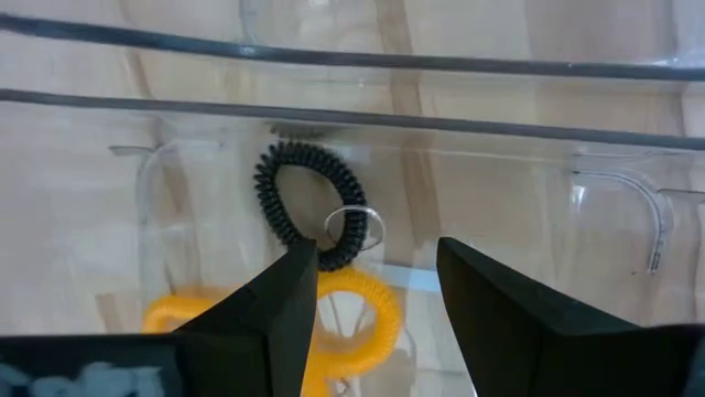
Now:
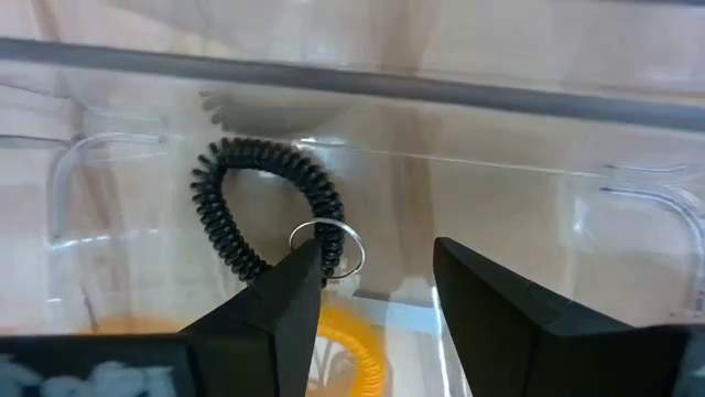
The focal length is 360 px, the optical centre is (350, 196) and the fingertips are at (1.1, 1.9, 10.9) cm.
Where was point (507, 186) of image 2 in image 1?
[495, 173]
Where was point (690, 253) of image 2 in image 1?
[647, 222]
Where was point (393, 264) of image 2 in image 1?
[407, 235]
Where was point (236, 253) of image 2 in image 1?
[285, 230]
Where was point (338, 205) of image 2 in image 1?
[360, 193]
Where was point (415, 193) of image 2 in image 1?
[422, 178]
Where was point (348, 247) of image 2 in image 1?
[371, 224]
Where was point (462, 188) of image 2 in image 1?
[459, 174]
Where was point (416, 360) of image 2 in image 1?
[431, 317]
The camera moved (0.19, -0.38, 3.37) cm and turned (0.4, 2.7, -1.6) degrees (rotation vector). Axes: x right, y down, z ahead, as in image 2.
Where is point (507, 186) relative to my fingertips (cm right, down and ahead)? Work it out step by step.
Match in image 1: (495, 173)
Lens distortion: small
Without the rotation = (495, 173) rotated by (-0.4, -2.7, 1.6) degrees = (476, 180)
Parallax in x = 476 - 507 = -31 px
Pixels from centre = 476 - 350 = 126 px
Depth = (focal length * move right - pixels from centre * move ahead) / parallax = (360 * 0.19 - 126 * 3.37) / (-31) = (68.4 - 424.62) / (-31) = -356.22 / (-31) = 11.5 cm
Right of the camera = (x - centre x) * depth / focal length = (507 - 350) * 11.5 / 360 = 5.0 cm
Down from the camera = (y - centre y) * depth / focal length = (186 - 196) * 11.5 / 360 = -0.3 cm
From the fingertips = (right, down, depth) - fingertips = (5.0, -0.3, 11.5) - (1.1, 1.9, 10.9) = (3.9, -2.2, 0.6) cm
Would the fingertips close on that exact spot? no
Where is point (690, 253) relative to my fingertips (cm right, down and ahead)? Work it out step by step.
Match in image 1: (647, 222)
Lens distortion: small
Without the rotation = (647, 222) rotated by (-0.4, -2.7, 1.6) degrees = (619, 231)
Parallax in x = 619 - 690 = -71 px
Pixels from centre = 619 - 350 = 269 px
Depth = (focal length * move right - pixels from centre * move ahead) / parallax = (360 * 0.19 - 269 * 3.37) / (-71) = (68.4 - 906.53) / (-71) = -838.13 / (-71) = 11.8 cm
Right of the camera: about 11.3 cm
Down from the camera: about 1.9 cm
From the fingertips = (right, down, depth) - fingertips = (11.3, 1.9, 11.8) - (1.1, 1.9, 10.9) = (10.2, 0.0, 0.9) cm
Would the fingertips close on that exact spot? no
